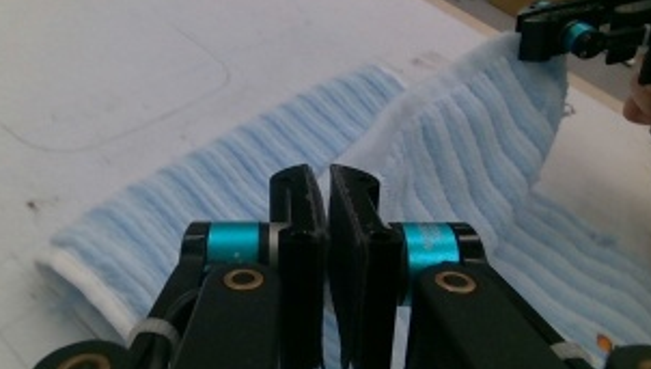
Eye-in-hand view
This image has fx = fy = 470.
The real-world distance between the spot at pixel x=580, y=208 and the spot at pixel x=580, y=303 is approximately 9.7 cm.
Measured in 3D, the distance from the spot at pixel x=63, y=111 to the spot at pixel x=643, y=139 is 51.5 cm.
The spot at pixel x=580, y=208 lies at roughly 34.8 cm from the camera.
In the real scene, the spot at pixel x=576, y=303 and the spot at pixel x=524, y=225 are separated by 5.2 cm, point to point.
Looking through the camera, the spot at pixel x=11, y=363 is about 14.1 cm away.
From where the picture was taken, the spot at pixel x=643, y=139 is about 49.0 cm away.
